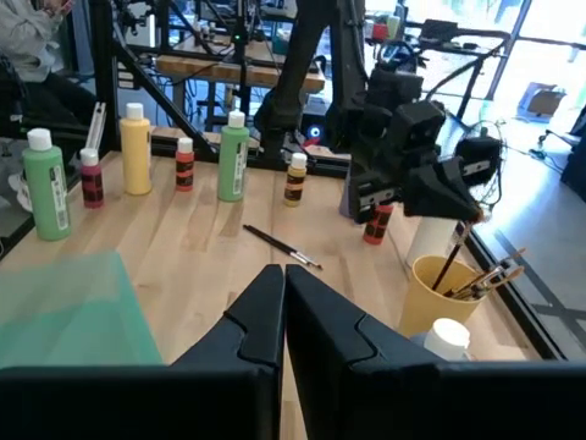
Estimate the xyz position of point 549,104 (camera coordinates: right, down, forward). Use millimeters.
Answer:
(2827, -1277, 4659)

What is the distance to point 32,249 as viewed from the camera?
1.753 feet

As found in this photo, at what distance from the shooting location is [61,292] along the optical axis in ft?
1.485

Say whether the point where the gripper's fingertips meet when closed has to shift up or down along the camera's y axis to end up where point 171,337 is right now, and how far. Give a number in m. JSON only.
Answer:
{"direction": "down", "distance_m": 0.119}

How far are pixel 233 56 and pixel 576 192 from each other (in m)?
2.904

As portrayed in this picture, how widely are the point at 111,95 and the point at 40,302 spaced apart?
497mm

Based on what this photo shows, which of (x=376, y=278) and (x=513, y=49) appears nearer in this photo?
(x=376, y=278)

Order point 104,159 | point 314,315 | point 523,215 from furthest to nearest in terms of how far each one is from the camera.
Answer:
point 523,215, point 104,159, point 314,315

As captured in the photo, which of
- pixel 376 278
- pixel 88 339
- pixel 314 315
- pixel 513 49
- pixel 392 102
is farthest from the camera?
pixel 513 49

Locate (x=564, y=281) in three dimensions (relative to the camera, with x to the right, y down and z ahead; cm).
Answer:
(140.5, 32.1, 220.1)

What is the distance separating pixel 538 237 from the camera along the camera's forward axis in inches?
101.64

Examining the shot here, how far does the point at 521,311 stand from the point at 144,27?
7.144ft

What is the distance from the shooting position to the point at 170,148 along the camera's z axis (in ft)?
2.884

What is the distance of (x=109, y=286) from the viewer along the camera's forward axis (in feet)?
1.561

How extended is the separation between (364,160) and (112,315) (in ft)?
1.217

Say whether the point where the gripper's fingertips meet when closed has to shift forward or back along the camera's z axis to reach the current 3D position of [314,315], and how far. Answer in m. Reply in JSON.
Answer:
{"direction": "back", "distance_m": 0.033}

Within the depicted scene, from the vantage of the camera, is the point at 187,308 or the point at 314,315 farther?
the point at 187,308

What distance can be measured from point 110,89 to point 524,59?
4.872m

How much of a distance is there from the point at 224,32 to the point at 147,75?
5.704 ft

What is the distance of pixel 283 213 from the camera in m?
0.736

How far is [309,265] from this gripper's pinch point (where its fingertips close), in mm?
507

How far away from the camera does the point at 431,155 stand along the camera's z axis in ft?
1.509

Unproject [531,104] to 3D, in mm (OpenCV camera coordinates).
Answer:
(2662, -1296, 4706)

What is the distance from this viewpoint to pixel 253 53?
5.860 ft

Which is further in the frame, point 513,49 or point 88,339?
point 513,49

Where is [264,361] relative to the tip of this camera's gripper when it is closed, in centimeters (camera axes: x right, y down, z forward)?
(-0.4, 0.3, -5.1)

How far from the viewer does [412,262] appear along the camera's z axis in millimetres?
650
